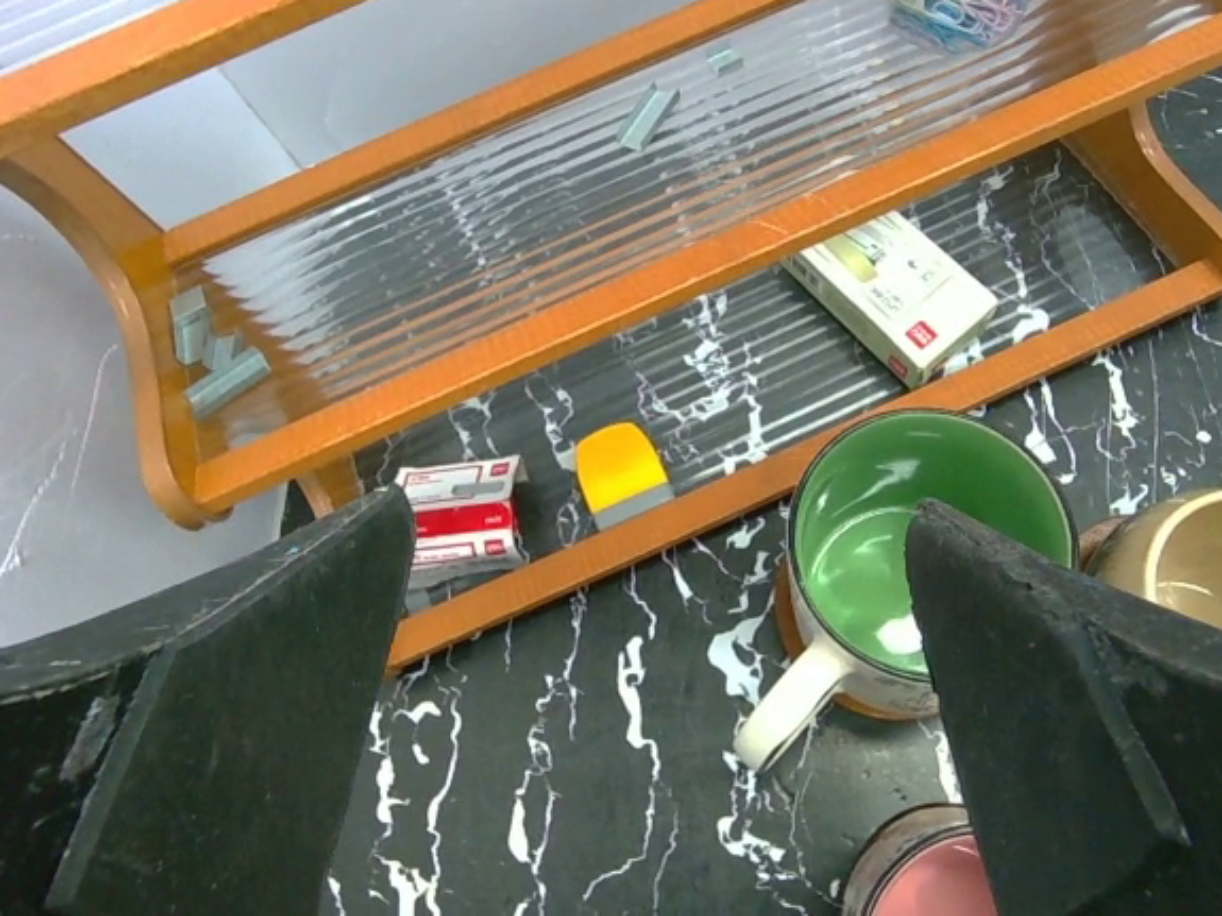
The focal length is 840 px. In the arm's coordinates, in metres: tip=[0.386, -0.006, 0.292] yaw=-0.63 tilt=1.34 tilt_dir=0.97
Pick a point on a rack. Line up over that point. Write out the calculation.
Rack: pixel (489, 236)
Going straight down, the gripper lands at: (744, 716)
Offset right in the image ≈ -0.091 m
Offset up in the image ≈ 0.172 m
Image right, in the arm's axes = (cos(yaw), sin(yaw)) = (cos(-0.63), sin(-0.63)) = (0.808, -0.589)
Image up, in the arm's axes = (-sin(yaw), cos(yaw)) = (0.589, 0.808)
Move = offset right × image right + offset up × image up = -0.091 × (0.808, -0.589) + 0.172 × (0.589, 0.808) = (0.028, 0.193) m
New position = tip + move = (0.386, -0.006) + (0.028, 0.193) = (0.414, 0.187) m
Distance to move = √(0.028² + 0.193²) = 0.195 m
Already lined up (within 0.02 m)? 0.195 ≥ 0.02, so no
